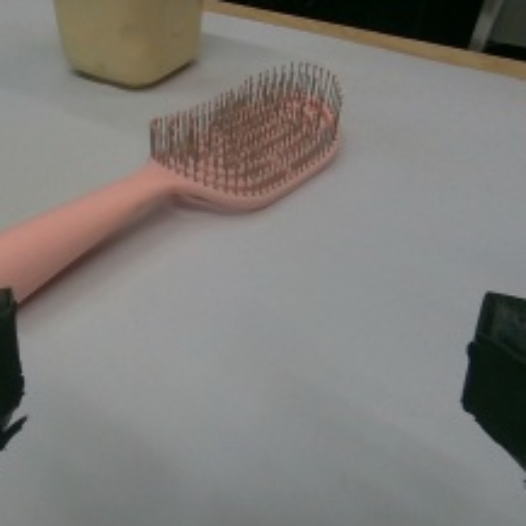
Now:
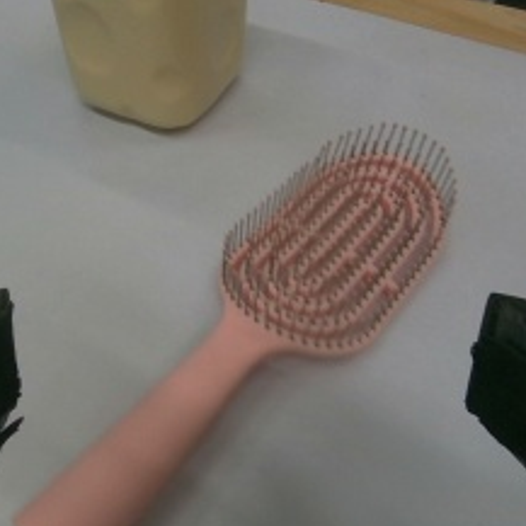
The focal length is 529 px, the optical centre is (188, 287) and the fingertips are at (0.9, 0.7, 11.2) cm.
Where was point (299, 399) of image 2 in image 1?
[199, 235]
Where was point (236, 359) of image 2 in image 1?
[146, 191]
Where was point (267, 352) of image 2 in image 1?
[174, 187]
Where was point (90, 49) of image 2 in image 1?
[75, 17]
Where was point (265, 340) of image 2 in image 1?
[174, 180]
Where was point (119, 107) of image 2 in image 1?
[96, 67]
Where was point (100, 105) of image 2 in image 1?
[82, 68]
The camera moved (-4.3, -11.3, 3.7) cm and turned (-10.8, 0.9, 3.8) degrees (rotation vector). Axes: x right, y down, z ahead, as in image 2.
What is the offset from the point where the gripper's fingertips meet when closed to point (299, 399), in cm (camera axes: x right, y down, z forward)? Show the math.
Same point in image 1: (199, 235)
Lens distortion: small
With the camera's turn undone = (199, 235) rotated by (10.8, -0.9, -3.8) degrees = (184, 131)
Disparity in y = 131 - 399 = -268 px
Pixels from centre = 131 - 287 = -156 px
Depth = (focal length × move down - pixels from centre × move ahead) / disparity = (529 × (-11.3) - (-156) × 3.7) / (-268) = (-5977.7 - (-577.2)) / (-268) = -5400.5 / (-268) = 20.2 cm
Right of the camera = (x - centre x) × depth / focal length = (299 - 188) × 20.2 / 529 = 4.2 cm
Down from the camera = (y - centre y) × depth / focal length = (399 - 287) × 20.2 / 529 = 4.3 cm
From the fingertips = (right, down, depth) - fingertips = (4.2, 4.3, 20.2) - (0.9, 0.7, 11.2) = (3.3, 3.6, 9.0) cm
Would closing now pinch that exact spot? no
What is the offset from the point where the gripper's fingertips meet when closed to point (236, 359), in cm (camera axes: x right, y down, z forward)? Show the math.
Same point in image 1: (146, 191)
Lens distortion: small
With the camera's turn undone = (146, 191) rotated by (10.8, -0.9, -3.8) degrees = (125, 86)
Disparity in y = 86 - 359 = -273 px
Pixels from centre = 86 - 287 = -201 px
Depth = (focal length × move down - pixels from centre × move ahead) / disparity = (529 × (-11.3) - (-201) × 3.7) / (-273) = (-5977.7 - (-743.7)) / (-273) = -5234 / (-273) = 19.2 cm
Right of the camera = (x - centre x) × depth / focal length = (236 - 188) × 19.2 / 529 = 1.7 cm
Down from the camera = (y - centre y) × depth / focal length = (359 - 287) × 19.2 / 529 = 2.6 cm
From the fingertips = (right, down, depth) - fingertips = (1.7, 2.6, 19.2) - (0.9, 0.7, 11.2) = (0.8, 1.9, 8.0) cm
Would closing now pinch that exact spot? no
